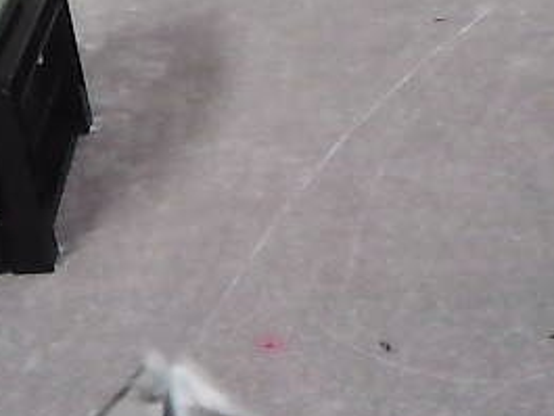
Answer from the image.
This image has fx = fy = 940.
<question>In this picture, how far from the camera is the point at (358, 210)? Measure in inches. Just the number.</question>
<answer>14.7</answer>
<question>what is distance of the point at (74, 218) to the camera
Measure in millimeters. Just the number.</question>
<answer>381</answer>
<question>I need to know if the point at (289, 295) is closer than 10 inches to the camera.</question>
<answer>No</answer>
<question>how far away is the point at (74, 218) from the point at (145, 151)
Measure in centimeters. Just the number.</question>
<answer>5.5</answer>
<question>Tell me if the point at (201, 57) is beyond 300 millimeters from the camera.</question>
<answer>Yes</answer>
